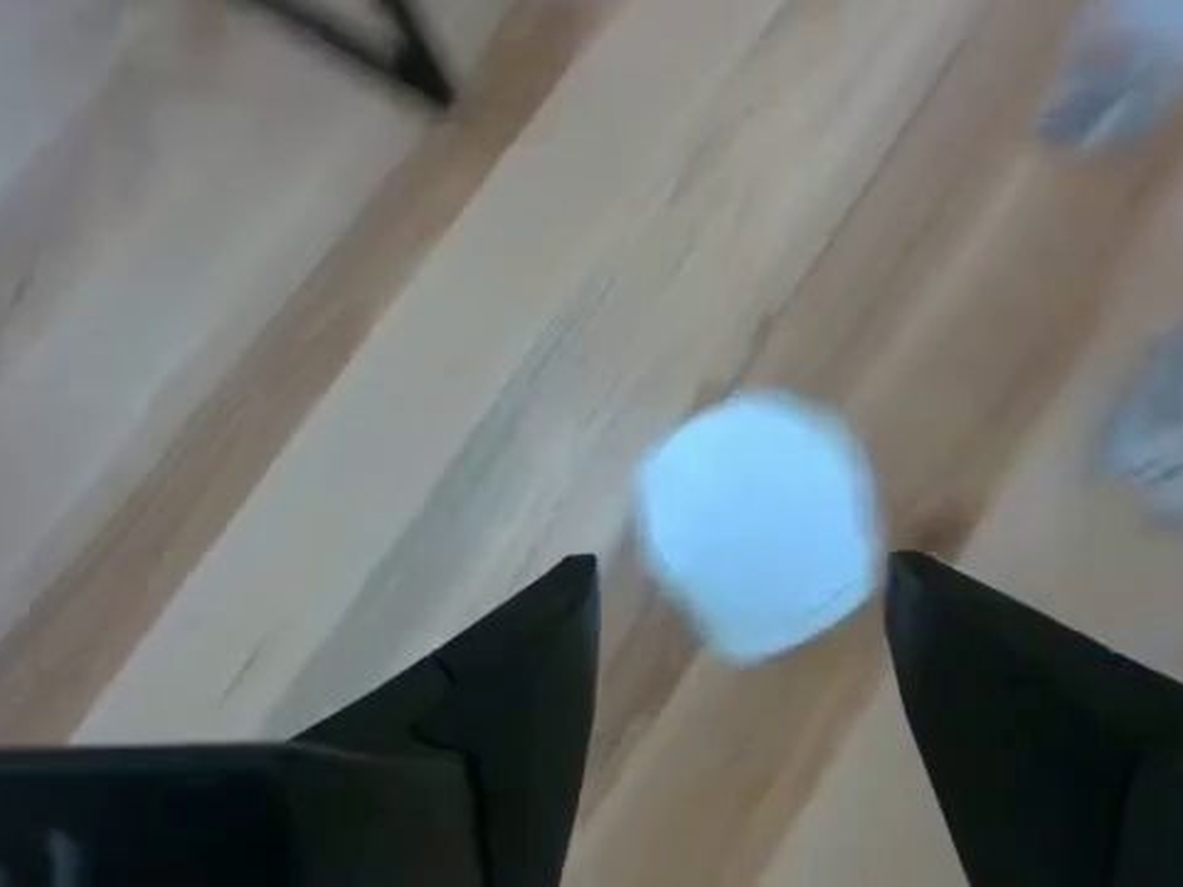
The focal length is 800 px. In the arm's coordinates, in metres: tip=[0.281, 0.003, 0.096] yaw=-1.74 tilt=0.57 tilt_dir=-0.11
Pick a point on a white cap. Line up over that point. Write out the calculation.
White cap: at (762, 533)
Where the gripper would land: (734, 599)
Gap right in the picture ≈ 0.005 m
Gap up in the picture ≈ 0.011 m
Picture right, in the arm's axes = (cos(yaw), sin(yaw)) = (cos(-1.74), sin(-1.74)) = (-0.168, -0.986)
Picture up, in the arm's axes = (-sin(yaw), cos(yaw)) = (0.986, -0.168)
Move = gap right × picture right + gap up × picture up = 0.005 × (-0.168, -0.986) + 0.011 × (0.986, -0.168) = (0.010, -0.007) m
Goal = tip + move = (0.281, 0.003) + (0.010, -0.007) = (0.291, -0.004) m
Length of the move = √(0.010² + (-0.007)²) = 0.012 m
Already lined up (within 0.02 m)? 0.012 < 0.02, so yes
